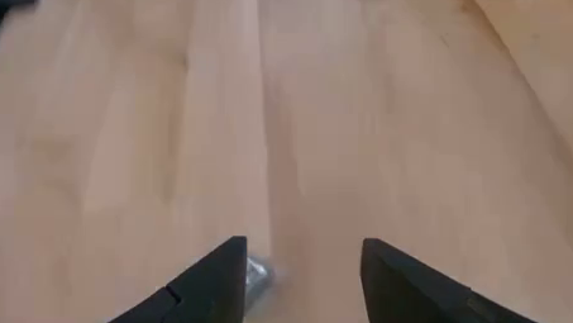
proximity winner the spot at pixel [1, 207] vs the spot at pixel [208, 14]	spot at pixel [1, 207]
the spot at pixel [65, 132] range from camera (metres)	0.228
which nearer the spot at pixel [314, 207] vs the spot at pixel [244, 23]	spot at pixel [314, 207]
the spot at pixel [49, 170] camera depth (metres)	0.211
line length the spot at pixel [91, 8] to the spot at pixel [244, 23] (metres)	0.124
